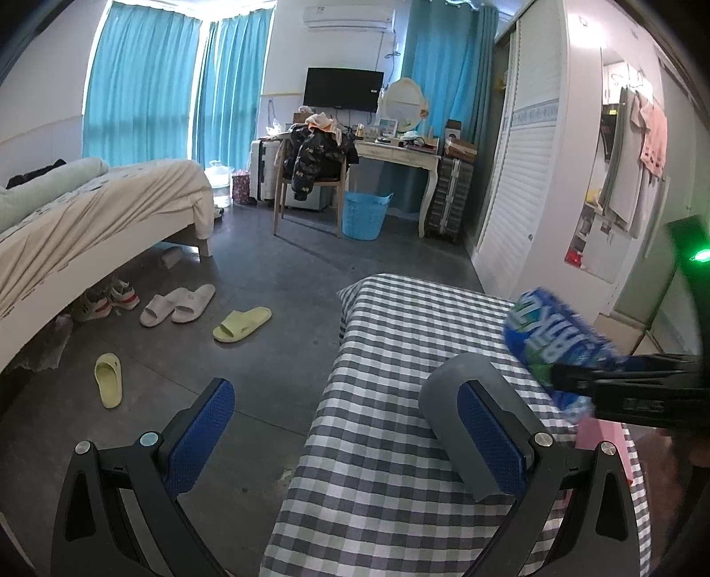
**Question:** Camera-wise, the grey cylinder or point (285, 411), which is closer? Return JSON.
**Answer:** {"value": "grey cylinder"}

